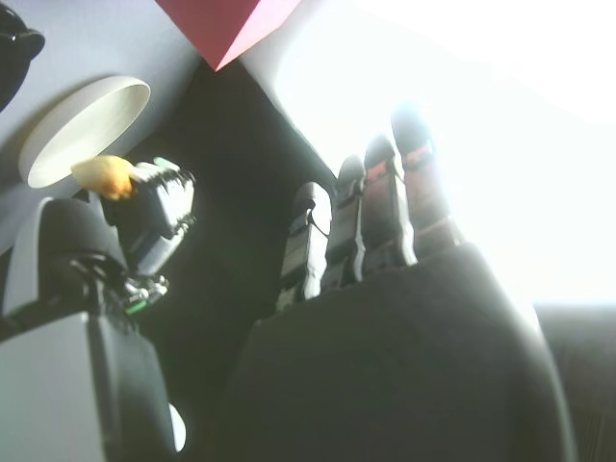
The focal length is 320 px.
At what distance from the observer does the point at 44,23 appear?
22.4 centimetres

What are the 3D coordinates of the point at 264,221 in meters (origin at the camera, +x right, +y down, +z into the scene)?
(-0.179, -0.066, 0.868)

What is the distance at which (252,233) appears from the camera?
34.22 inches

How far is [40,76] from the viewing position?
27.6 centimetres

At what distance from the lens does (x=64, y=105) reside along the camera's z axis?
332 millimetres

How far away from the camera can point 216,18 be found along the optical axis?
224mm

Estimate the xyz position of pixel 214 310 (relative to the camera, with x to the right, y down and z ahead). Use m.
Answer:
(-0.320, 0.179, 0.879)

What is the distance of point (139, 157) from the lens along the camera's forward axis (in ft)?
2.739

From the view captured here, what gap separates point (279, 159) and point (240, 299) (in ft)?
1.315

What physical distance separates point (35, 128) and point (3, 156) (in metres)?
0.052

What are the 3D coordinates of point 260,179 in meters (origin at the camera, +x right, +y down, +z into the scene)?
(-0.187, -0.179, 0.856)

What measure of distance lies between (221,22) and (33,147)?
0.269 meters

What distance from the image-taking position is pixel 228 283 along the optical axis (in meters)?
0.876

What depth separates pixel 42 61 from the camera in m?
0.260

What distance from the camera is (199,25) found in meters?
0.235

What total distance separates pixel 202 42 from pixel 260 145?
615 mm
